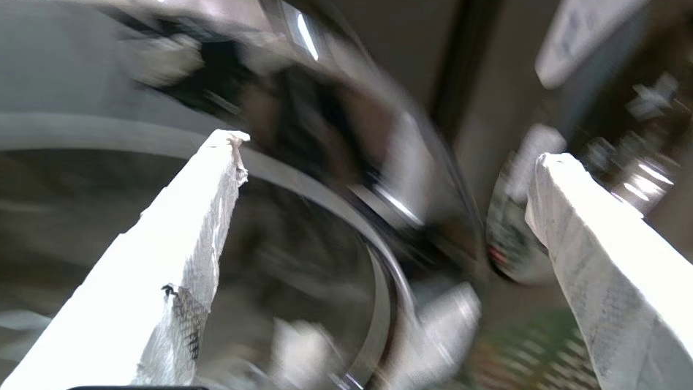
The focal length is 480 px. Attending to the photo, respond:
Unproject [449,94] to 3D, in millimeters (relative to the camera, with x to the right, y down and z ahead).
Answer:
(104, -103, 485)

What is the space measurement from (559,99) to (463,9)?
19.9cm

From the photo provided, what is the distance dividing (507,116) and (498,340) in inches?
17.32

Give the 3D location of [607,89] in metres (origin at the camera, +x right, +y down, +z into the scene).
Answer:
(0.324, -0.132, 0.590)

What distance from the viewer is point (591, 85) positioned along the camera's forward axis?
1.835 ft

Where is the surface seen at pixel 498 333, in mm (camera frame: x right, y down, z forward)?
(247, 224, 781)

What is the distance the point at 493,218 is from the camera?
0.638 meters

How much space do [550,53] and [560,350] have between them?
56.3 centimetres

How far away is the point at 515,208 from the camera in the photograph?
0.641 meters

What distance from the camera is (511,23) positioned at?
1.421ft

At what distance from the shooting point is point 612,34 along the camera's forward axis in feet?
1.701

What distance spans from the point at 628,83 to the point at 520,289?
0.382 m

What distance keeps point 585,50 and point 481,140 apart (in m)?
0.145

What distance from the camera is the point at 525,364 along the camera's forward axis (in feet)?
2.866

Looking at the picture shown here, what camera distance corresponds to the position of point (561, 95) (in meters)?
0.541

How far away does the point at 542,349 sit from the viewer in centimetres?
85.0

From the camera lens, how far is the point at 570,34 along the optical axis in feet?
1.573
